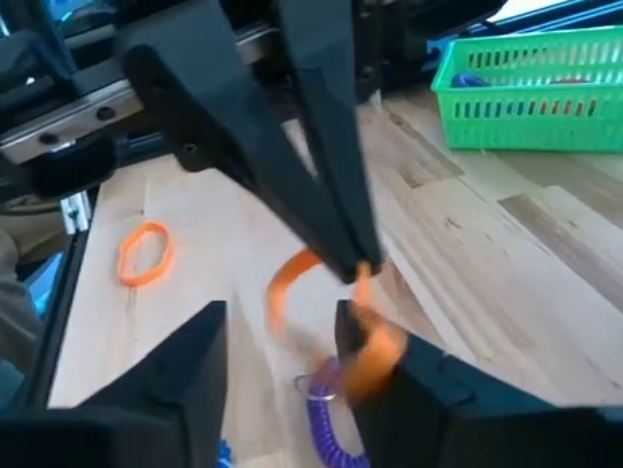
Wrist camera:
vertical gripper-frame offset to the green basket located at 529,113? Answer in centimeters. Round it. -> up by 3 centimeters
For a straight-on approach to the purple coil located at 354,463, what lateral and vertical repositioning does the gripper need first? Answer in centimeters. Round it. -> right by 4 centimeters, then down by 10 centimeters
Is the green basket located at 529,113 leftwards compared to the claw? -> no
